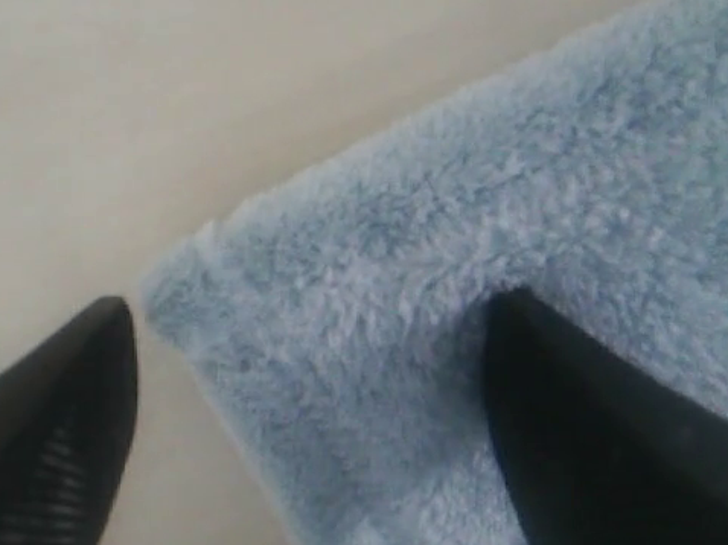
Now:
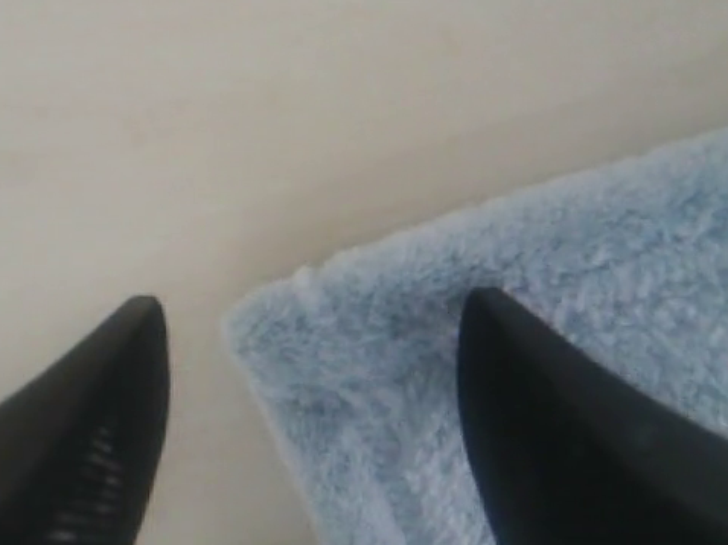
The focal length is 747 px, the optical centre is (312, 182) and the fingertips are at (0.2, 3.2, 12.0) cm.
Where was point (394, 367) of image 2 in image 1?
[314, 317]
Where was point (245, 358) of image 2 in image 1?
[156, 324]
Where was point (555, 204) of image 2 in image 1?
[457, 114]
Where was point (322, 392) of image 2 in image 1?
[242, 351]
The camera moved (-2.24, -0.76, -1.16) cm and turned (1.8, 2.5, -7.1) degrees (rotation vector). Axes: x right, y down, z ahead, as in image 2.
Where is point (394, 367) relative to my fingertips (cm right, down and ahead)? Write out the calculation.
In image 1: (314, 317)
Lens distortion: small
Without the rotation = (314, 317) rotated by (-1.8, -2.5, 7.1) degrees = (263, 339)
Parallax in x = 263 - 394 = -131 px
Pixels from centre = 263 - 312 = -49 px
Depth = (focal length · move right - pixels from centre · move ahead) / parallax = (747 · (-2.24) - (-49) · (-1.16)) / (-131) = (-1673.28 - 56.84) / (-131) = -1730.12 / (-131) = 13.2 cm
Right of the camera = (x - centre x) · depth / focal length = (394 - 312) · 13.2 / 747 = 1.4 cm
Down from the camera = (y - centre y) · depth / focal length = (367 - 182) · 13.2 / 747 = 3.3 cm
Offset = (right, down, depth) - fingertips = (1.4, 3.3, 13.2) - (0.2, 3.2, 12.0) = (1.2, 0.1, 1.2) cm
If I closed now, would that point be between the fingertips? maybe
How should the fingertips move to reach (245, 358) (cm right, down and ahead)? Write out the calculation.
In image 1: (156, 324)
Lens distortion: small
Without the rotation = (156, 324) rotated by (-1.8, -2.5, 7.1) degrees = (102, 327)
Parallax in x = 102 - 245 = -143 px
Pixels from centre = 102 - 312 = -210 px
Depth = (focal length · move right - pixels from centre · move ahead) / parallax = (747 · (-2.24) - (-210) · (-1.16)) / (-143) = (-1673.28 - 243.6) / (-143) = -1916.88 / (-143) = 13.4 cm
Right of the camera = (x - centre x) · depth / focal length = (245 - 312) · 13.4 / 747 = -1.2 cm
Down from the camera = (y - centre y) · depth / focal length = (358 - 182) · 13.4 / 747 = 3.2 cm
Offset = (right, down, depth) - fingertips = (-1.2, 3.2, 13.4) - (0.2, 3.2, 12.0) = (-1.4, 0.0, 1.4) cm
If I closed now, would that point be between the fingertips? maybe
